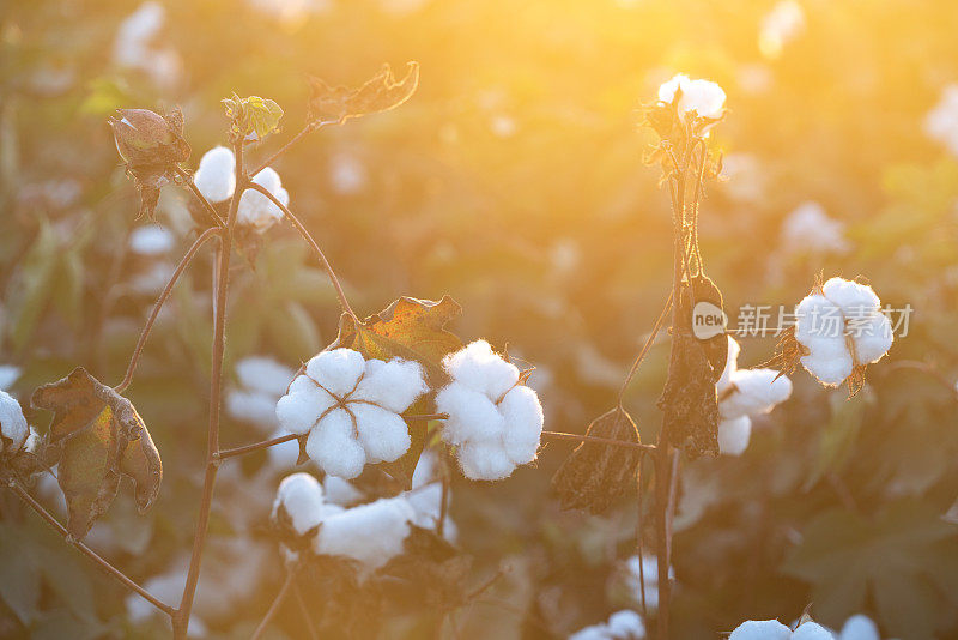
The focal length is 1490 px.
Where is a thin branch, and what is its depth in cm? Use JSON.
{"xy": [161, 303], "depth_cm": 65.0}
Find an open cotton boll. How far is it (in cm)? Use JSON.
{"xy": [367, 532], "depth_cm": 79.8}
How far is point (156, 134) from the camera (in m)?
0.632
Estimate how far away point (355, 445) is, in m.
0.634
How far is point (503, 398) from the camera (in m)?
0.665
